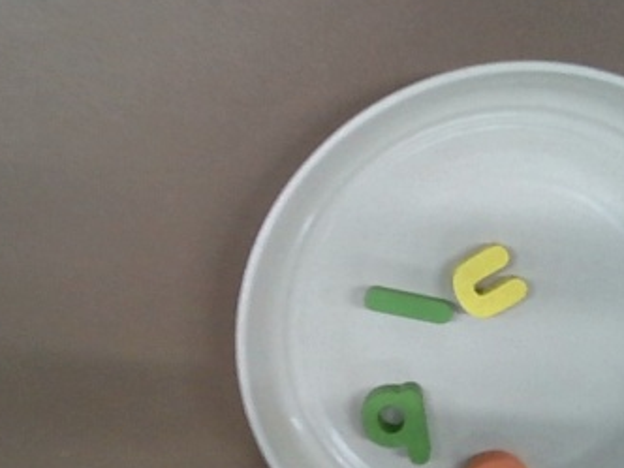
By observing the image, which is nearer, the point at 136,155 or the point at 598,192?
the point at 598,192

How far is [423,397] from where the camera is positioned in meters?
0.277

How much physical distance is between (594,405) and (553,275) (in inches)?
2.16

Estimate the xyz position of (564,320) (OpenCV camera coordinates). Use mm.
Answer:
(96, 33, 267)

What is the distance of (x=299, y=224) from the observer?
0.849 ft

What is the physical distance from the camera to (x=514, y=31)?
257mm

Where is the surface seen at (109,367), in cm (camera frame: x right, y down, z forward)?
(-8.0, 5.3, 29.2)

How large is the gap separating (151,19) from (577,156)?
0.160 m

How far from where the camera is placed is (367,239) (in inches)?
10.55

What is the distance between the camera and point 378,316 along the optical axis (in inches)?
10.77

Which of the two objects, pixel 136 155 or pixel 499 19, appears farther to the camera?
pixel 136 155

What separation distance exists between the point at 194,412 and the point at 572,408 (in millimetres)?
149

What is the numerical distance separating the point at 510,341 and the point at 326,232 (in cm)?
8.2

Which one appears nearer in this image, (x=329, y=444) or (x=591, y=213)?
(x=591, y=213)

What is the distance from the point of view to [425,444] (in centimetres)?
27.5

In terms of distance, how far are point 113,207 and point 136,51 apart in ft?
0.190

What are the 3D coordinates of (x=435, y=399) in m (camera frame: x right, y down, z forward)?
(0.048, 0.064, 0.277)

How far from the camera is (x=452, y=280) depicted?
0.881 ft

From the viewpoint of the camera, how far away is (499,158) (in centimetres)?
25.8

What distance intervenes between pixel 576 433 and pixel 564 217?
86mm

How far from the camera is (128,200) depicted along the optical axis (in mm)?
281
